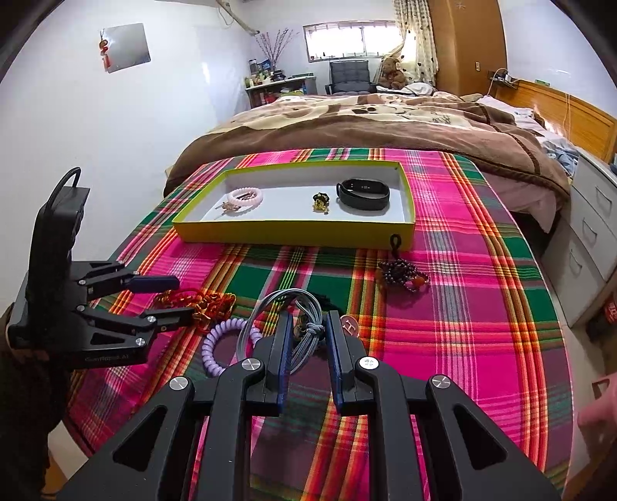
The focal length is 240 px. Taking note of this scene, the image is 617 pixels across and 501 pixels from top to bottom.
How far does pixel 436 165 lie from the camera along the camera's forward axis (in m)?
0.340

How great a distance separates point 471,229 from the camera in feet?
0.714

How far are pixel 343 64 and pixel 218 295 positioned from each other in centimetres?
293.5

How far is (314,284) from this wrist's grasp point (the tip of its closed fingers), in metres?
0.075

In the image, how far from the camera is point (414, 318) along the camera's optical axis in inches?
6.39

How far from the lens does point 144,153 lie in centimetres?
122.3

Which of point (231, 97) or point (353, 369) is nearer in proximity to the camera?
point (353, 369)

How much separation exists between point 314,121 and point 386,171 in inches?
25.74

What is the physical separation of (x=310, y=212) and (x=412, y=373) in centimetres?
20.7

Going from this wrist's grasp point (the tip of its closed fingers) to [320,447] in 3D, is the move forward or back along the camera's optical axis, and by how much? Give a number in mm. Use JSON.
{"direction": "back", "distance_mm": 22}

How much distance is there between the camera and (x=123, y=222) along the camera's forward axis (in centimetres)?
116.9

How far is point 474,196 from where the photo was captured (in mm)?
264

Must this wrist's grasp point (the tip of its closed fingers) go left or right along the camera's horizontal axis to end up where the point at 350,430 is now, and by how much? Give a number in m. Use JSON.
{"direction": "right", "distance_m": 0.025}

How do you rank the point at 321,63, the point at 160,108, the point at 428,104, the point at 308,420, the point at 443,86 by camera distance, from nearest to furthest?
the point at 308,420 → the point at 428,104 → the point at 160,108 → the point at 443,86 → the point at 321,63

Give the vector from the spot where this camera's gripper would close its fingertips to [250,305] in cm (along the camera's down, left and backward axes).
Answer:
(0.4, 4.9, -6.6)

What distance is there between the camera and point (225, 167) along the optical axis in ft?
1.539

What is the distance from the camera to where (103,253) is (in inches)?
41.26

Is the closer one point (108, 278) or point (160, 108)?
point (108, 278)

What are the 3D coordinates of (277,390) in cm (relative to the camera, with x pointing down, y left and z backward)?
(4.3, 1.0, -7.0)

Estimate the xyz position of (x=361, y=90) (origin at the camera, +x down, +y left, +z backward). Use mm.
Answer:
(-1812, -586, -2043)

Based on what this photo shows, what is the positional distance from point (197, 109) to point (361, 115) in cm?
154.6

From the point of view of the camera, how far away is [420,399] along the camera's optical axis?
6.4cm

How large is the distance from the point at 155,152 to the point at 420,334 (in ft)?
5.987

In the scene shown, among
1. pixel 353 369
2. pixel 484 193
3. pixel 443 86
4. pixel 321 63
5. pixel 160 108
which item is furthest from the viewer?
pixel 321 63

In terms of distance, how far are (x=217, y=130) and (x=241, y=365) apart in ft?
3.651

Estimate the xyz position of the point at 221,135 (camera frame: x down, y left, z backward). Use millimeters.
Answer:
(-500, 344, -823)

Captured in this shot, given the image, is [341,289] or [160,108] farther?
[160,108]
